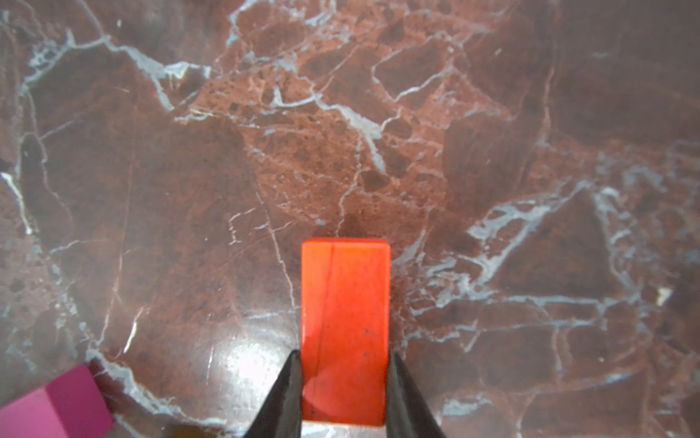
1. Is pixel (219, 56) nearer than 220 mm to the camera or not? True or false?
True.
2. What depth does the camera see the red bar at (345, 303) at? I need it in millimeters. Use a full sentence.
From where the picture was taken, the red bar at (345, 303) is about 82 mm away.
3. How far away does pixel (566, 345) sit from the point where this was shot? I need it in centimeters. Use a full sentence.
The distance between the lens and pixel (566, 345) is 9.4 cm.
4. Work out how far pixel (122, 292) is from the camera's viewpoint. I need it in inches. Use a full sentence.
In this image, the depth of pixel (122, 292) is roughly 4.1 in.
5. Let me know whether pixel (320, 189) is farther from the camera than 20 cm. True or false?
False.
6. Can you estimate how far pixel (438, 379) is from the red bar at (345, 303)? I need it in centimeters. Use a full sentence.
The red bar at (345, 303) and pixel (438, 379) sit about 5.1 cm from each other.
